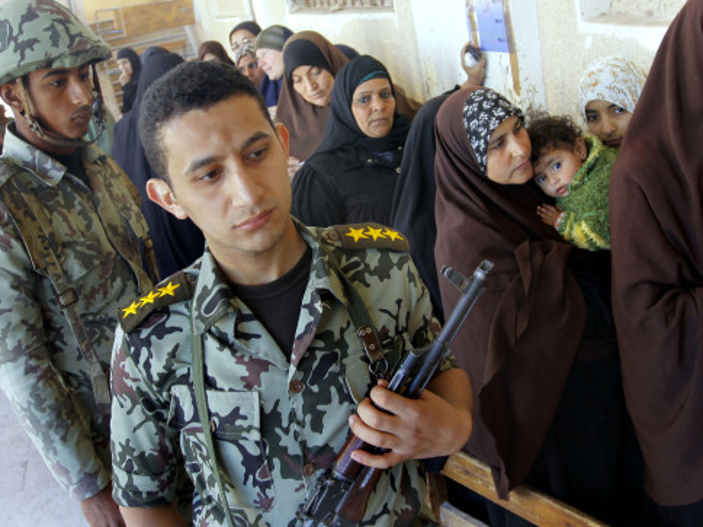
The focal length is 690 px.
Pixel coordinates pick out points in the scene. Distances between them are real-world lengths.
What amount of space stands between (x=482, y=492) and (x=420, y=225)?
41.4 inches

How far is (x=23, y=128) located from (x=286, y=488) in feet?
4.63

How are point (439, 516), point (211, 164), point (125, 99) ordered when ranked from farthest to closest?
point (125, 99) > point (439, 516) > point (211, 164)

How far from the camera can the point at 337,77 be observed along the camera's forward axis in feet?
11.2

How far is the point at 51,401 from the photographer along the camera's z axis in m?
1.82

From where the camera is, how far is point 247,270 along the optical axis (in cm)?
132

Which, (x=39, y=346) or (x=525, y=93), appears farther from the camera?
(x=525, y=93)

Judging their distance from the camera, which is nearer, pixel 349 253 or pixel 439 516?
pixel 349 253

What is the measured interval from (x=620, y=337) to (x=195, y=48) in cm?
1232

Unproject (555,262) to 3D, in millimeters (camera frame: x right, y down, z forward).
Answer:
(644, -4, 2128)

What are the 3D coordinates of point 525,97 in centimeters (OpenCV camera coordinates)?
(88, -84, 342)

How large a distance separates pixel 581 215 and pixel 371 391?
48.6 inches

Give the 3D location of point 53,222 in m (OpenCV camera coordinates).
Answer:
(-0.83, -0.11, 1.97)

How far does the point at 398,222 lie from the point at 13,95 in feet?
4.63

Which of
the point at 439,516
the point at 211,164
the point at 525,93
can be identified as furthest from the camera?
the point at 525,93

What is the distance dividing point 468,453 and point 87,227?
1.39m

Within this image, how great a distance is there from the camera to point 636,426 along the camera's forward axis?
6.65 ft

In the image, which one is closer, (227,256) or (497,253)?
(227,256)

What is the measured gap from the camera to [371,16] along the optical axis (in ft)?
17.3

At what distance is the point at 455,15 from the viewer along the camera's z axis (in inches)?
155

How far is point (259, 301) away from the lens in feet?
4.35

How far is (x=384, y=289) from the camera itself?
1.35 meters

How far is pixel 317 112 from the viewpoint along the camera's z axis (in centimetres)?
417
